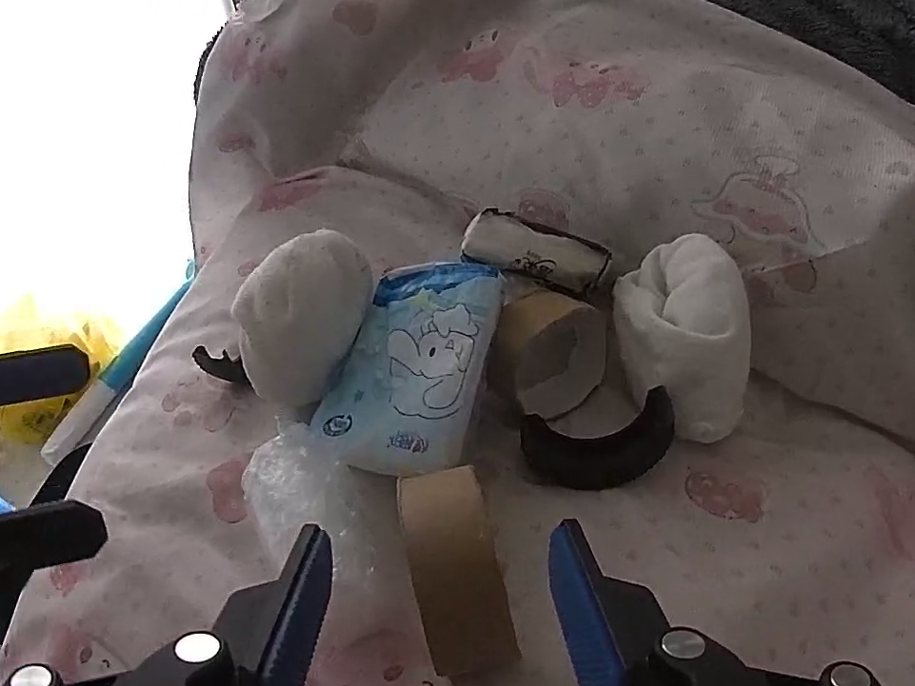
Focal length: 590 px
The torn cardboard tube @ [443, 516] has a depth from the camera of 13.9 cm.
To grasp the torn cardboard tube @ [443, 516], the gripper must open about 2.0 cm.
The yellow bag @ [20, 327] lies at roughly 91.4 cm from the camera.
